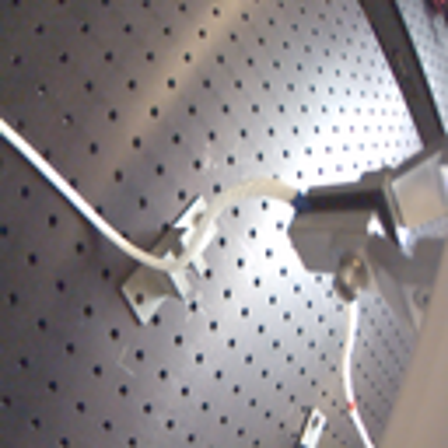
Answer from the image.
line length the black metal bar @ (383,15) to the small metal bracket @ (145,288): 490mm
